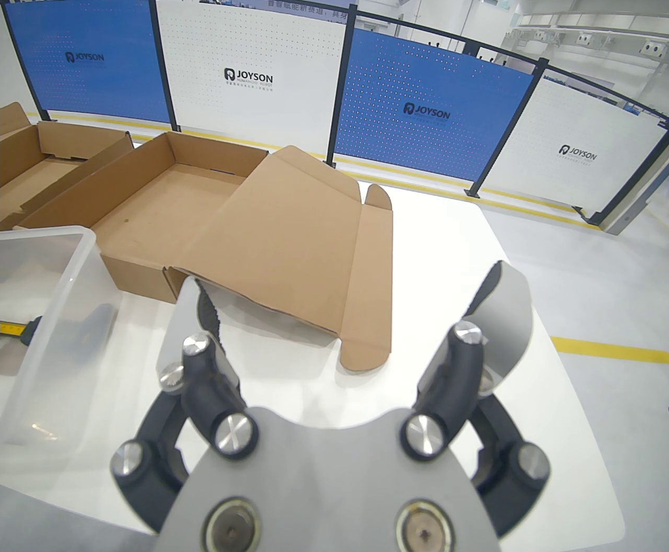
> If you stretched a string from the spot at x=77, y=109 straight to the spot at x=226, y=139, how long would it be (centimetres)? Round it. Answer in a sentence.
The actual distance between the spot at x=77, y=109 and the spot at x=226, y=139 is close to 155 cm.
> Give me the depth of the spot at x=226, y=139. (Unit: centimetres) Round it. Answer in a sentence.
The spot at x=226, y=139 sits 232 cm from the camera.
> Looking at this photo, what's the depth of the spot at x=565, y=25 (centimetres)? Round it. Answer in a sentence.
From the look of it, the spot at x=565, y=25 is 202 cm from the camera.
> The spot at x=273, y=395 is how far from the camera (centimetres)? Round it. Answer in a sentence.
The spot at x=273, y=395 has a depth from the camera of 26 cm.
> The spot at x=185, y=243 is how far from the camera (centimetres)? Round it. Answer in a sentence.
The spot at x=185, y=243 sits 37 cm from the camera.
> How far would I have to move to get from the spot at x=185, y=243 to the spot at x=102, y=89 in a straight line (centimetres)? Round it. Answer in a sentence.
The Euclidean distance from the spot at x=185, y=243 to the spot at x=102, y=89 measures 303 cm.
> How far away from the viewer does the spot at x=77, y=109 sit (centimetres)? Round it. Answer in a sentence.
The photo places the spot at x=77, y=109 at a depth of 216 cm.
